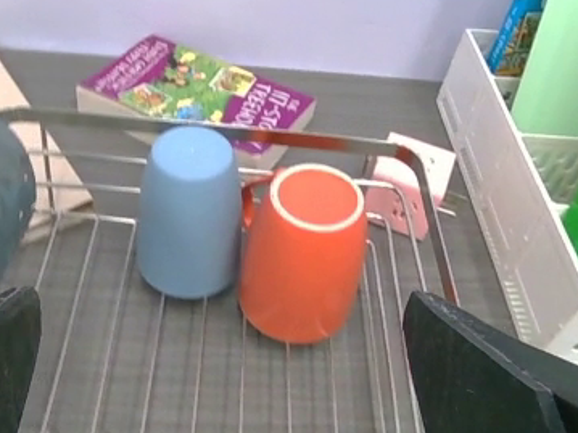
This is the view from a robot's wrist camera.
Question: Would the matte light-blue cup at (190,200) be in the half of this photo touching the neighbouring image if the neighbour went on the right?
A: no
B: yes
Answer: A: no

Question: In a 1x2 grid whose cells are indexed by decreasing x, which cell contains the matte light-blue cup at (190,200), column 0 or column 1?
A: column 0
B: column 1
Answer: B: column 1

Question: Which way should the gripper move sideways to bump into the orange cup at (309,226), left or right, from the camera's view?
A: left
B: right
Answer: B: right

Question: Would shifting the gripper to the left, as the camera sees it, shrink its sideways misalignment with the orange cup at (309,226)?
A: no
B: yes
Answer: A: no

